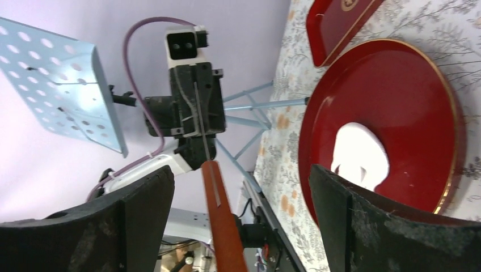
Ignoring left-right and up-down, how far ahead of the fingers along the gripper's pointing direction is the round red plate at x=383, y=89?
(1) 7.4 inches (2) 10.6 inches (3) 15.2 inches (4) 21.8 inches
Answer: 1
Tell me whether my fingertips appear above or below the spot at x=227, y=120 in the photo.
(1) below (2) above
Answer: 1
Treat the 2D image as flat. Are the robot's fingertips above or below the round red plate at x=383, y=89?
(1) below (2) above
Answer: 1
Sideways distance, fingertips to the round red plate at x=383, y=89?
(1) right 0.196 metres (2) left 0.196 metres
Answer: 1
